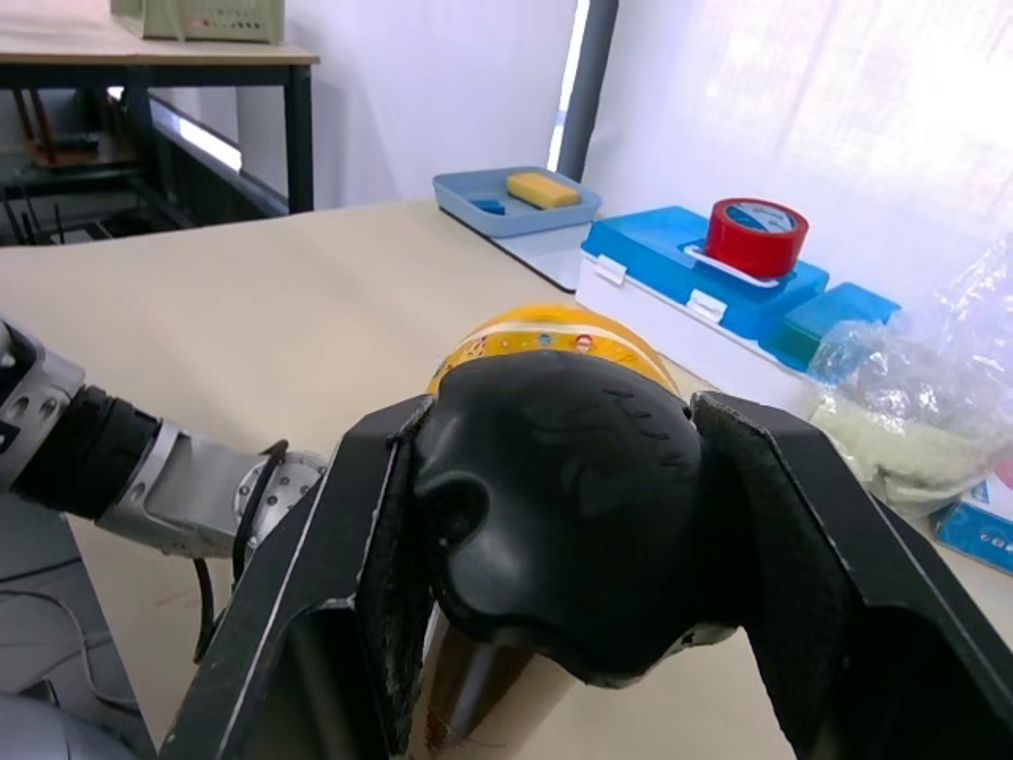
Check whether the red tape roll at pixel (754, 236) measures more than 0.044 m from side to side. yes
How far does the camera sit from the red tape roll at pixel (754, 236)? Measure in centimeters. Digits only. 59.9
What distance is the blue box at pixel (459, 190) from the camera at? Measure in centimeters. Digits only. 89.8
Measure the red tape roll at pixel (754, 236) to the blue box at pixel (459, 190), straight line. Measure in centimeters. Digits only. 44.9
